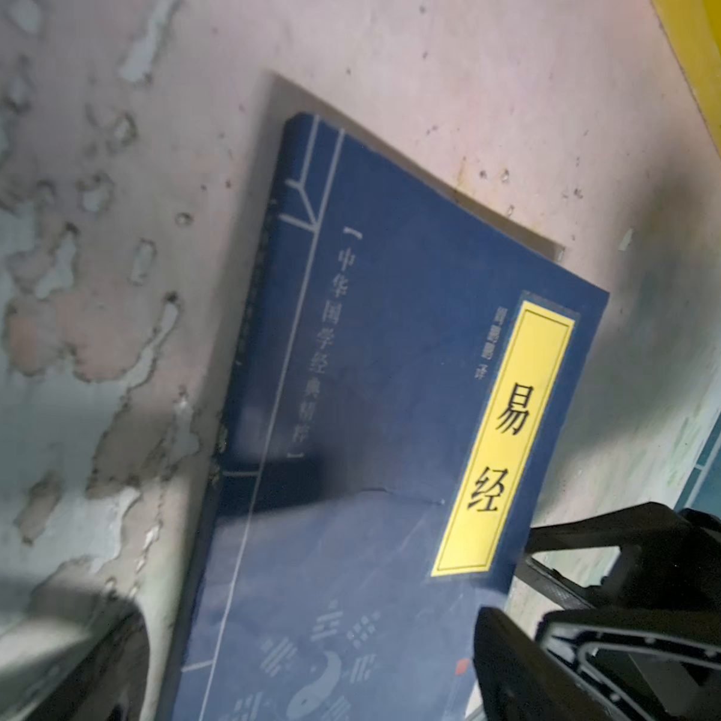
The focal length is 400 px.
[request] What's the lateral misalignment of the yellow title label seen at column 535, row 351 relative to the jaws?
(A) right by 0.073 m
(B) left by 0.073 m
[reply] A
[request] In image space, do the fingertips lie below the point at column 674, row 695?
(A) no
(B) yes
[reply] A
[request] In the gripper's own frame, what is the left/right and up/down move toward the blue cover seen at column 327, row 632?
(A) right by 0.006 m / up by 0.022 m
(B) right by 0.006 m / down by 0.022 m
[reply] B
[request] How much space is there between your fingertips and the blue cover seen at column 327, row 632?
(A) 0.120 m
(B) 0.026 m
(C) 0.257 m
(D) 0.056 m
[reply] B
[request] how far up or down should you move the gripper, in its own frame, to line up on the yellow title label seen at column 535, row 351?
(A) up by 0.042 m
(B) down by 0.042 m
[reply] A
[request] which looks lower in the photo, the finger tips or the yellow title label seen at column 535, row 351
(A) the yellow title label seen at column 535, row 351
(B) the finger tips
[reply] B
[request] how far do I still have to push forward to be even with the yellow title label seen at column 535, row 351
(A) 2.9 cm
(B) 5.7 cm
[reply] B
